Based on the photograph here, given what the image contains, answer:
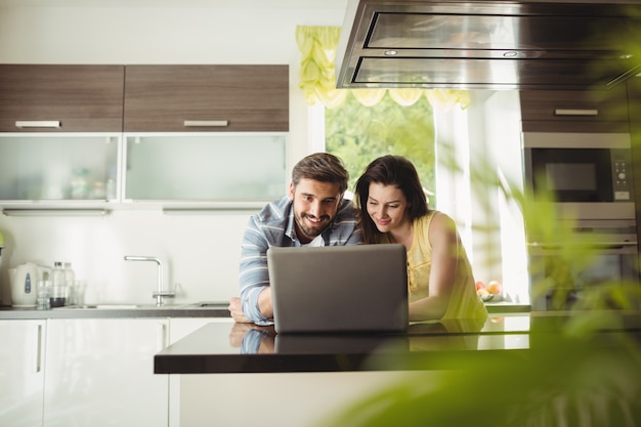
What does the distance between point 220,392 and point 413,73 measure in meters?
1.32

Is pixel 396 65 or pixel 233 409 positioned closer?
pixel 233 409

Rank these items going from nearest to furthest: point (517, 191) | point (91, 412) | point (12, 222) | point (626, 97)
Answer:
point (517, 191)
point (626, 97)
point (91, 412)
point (12, 222)

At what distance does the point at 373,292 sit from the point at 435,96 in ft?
8.56

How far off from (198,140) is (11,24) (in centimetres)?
156

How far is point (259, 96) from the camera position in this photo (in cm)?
349

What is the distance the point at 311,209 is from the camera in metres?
2.20

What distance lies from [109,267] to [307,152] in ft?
4.85

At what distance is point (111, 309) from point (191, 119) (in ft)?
3.93

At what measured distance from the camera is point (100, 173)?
3.47m

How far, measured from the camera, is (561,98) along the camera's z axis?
3373mm

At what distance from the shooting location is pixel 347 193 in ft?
12.1

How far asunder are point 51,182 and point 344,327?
104 inches

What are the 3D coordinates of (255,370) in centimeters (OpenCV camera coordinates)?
(-13, 31, 116)

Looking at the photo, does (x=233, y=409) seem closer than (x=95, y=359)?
Yes

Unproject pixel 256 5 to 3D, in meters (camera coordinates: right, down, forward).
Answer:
(-0.43, -1.38, 3.87)

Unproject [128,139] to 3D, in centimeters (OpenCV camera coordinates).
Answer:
(-114, -44, 346)

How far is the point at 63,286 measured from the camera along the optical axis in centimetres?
347

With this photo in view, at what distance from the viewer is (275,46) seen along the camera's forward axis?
389 centimetres

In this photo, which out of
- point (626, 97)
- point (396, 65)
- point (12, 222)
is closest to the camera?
point (626, 97)

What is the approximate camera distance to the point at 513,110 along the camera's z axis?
3.32m

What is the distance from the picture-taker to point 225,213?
3.75 metres

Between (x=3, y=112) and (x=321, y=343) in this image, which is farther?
(x=3, y=112)
